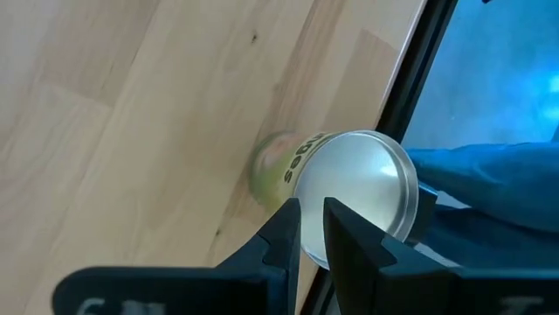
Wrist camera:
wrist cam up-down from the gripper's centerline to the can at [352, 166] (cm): up: 0.7
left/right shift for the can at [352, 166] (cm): right: 2.3
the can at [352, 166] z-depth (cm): 13.3
